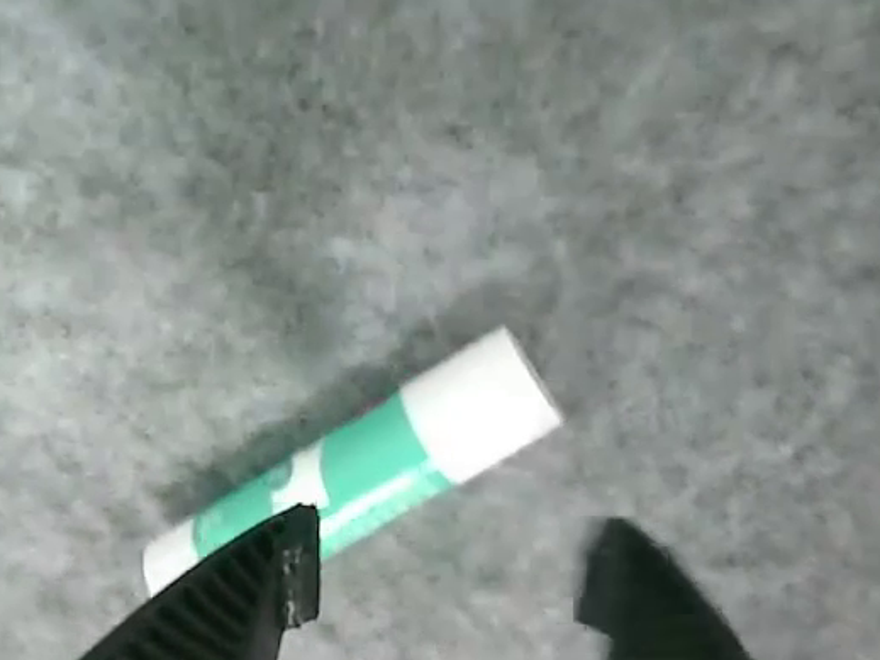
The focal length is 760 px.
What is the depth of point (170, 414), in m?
0.14
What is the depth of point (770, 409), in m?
0.15
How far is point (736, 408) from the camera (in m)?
0.15
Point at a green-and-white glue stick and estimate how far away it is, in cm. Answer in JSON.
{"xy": [477, 408], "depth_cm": 12.4}
